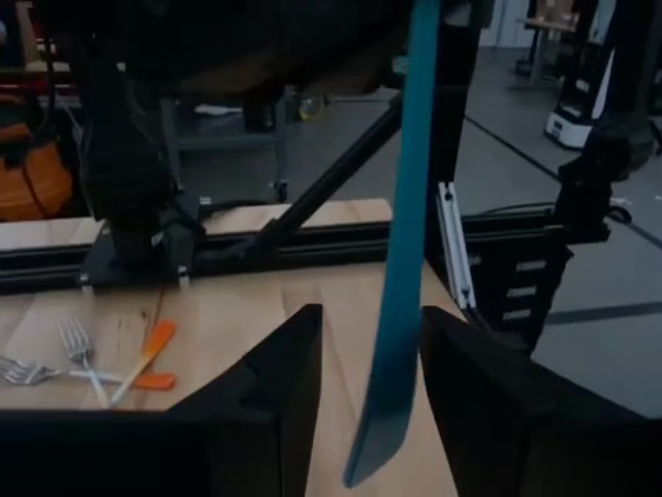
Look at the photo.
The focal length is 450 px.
Input: Which horizontal and vertical shift centers the end effector on the silver fork at x=76, y=340? Roughly is fine.
Output: About 275 mm left and 180 mm down.
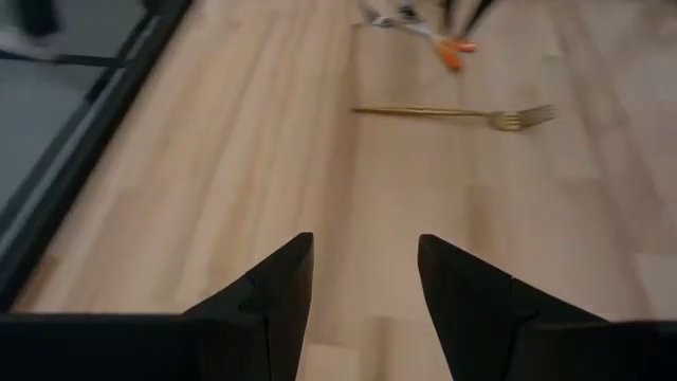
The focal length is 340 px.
Input: Which horizontal and vertical shift centers the end effector on the gold fork? Roughly is fine.
Output: About 173 mm right and 2 mm up.
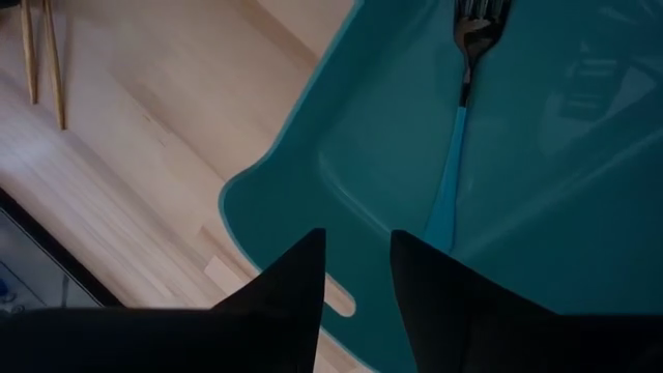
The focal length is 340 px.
Input: Which horizontal and vertical shift centers the end effector on the fork at x=480, y=15? Roughly is fine.
Output: About 55 mm right and 78 mm up.
